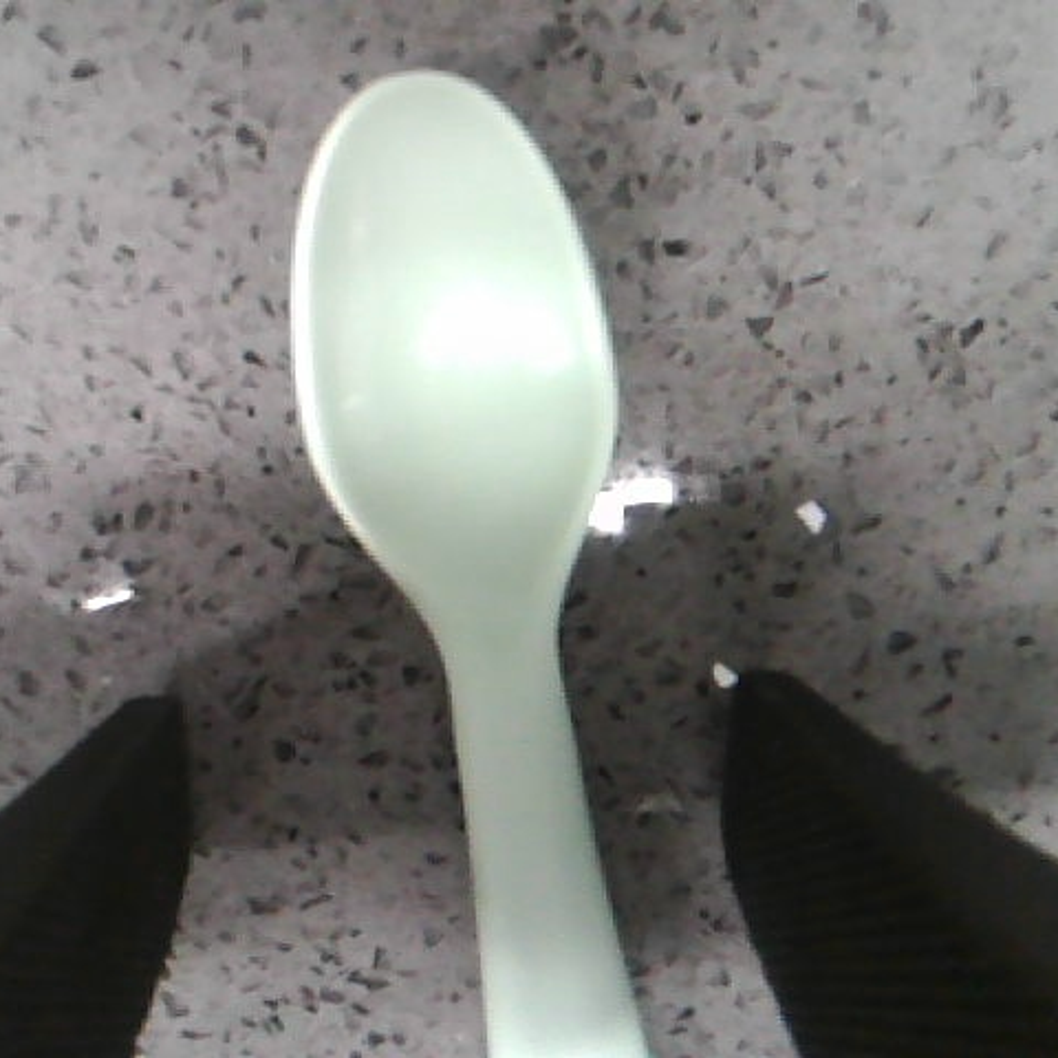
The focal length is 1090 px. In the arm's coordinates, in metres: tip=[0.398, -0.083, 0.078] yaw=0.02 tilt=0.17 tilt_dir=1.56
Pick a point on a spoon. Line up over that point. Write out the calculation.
Spoon: pixel (455, 362)
Spot straight below the gripper: (451, 748)
Error right in the picture: about 0.000 m
Error up in the picture: about 0.043 m
Picture right, in the arm's axes = (cos(yaw), sin(yaw)) = (cos(0.02), sin(0.02)) = (1.000, 0.020)
Picture up, in the arm's axes = (-sin(yaw), cos(yaw)) = (-0.020, 1.000)
Move = error right * picture right + error up * picture up = 0.000 * (1.000, 0.020) + 0.043 * (-0.020, 1.000) = (-0.001, 0.043) m
Goal = tip + move = (0.398, -0.083) + (-0.001, 0.043) = (0.397, -0.040) m
Distance to move = sqrt((-0.001)^2 + 0.043^2) = 0.043 m
Lined up to begin with (within 0.02 m)? 0.043 >= 0.02, so no
